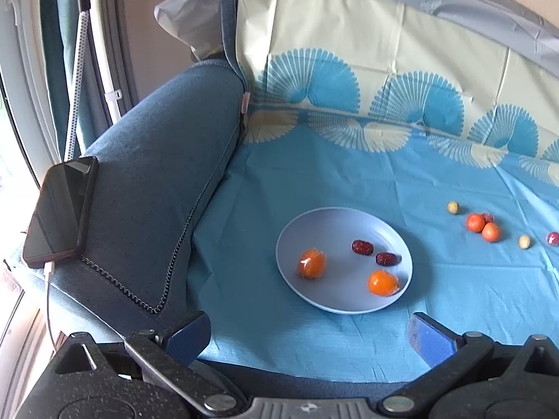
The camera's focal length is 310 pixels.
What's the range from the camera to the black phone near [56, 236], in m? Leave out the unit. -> 0.219
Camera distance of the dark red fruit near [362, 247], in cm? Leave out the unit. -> 44.7
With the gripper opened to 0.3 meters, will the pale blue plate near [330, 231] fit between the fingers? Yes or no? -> yes
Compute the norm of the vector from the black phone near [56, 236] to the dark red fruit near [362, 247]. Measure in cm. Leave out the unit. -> 39.6
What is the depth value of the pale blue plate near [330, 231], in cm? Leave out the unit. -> 47.7
